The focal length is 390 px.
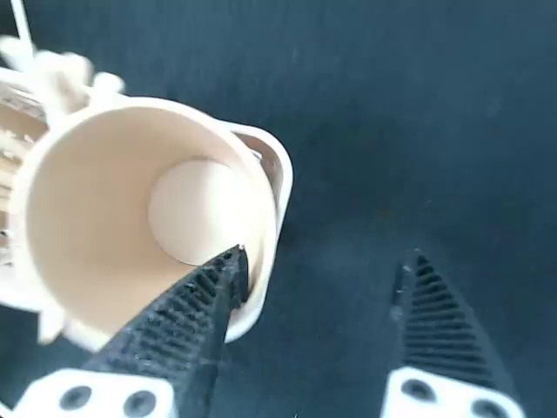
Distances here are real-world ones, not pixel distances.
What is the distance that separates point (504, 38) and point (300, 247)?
0.224 m

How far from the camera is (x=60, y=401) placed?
71mm

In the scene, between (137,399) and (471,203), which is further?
(471,203)

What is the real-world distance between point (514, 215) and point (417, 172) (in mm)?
85

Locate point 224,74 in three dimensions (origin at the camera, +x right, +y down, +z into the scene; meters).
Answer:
(-0.036, -0.093, 0.287)

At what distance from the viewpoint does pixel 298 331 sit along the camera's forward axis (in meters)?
0.296

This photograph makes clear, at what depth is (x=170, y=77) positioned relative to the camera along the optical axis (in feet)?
0.932

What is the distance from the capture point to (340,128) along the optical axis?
0.969 feet

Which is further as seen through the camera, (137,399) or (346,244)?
(346,244)

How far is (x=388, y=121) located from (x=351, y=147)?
0.035 meters

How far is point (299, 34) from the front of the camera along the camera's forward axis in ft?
0.954

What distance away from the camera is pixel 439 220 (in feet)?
0.997

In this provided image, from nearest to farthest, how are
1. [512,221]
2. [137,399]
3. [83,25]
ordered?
[137,399] < [83,25] < [512,221]

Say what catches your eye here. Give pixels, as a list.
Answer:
- paper cup [130, 226]

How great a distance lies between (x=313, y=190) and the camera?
29.5cm

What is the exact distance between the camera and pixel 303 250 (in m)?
0.295

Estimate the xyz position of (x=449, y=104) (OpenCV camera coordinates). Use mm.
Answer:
(134, -75, 302)

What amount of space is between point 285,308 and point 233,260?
0.181 metres
